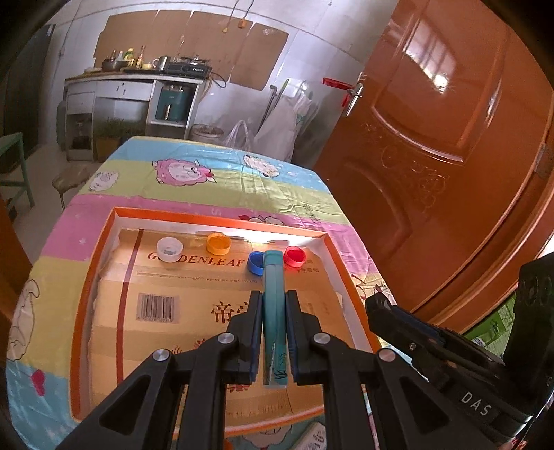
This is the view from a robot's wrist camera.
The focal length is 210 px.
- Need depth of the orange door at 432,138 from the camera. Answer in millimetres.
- approx. 451 mm
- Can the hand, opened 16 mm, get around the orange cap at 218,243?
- no
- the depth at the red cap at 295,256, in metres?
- approx. 0.291 m
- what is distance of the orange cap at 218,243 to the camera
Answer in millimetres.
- approx. 253 mm
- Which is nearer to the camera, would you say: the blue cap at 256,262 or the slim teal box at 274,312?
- the slim teal box
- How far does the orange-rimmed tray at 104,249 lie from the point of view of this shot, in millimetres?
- approx. 173 mm
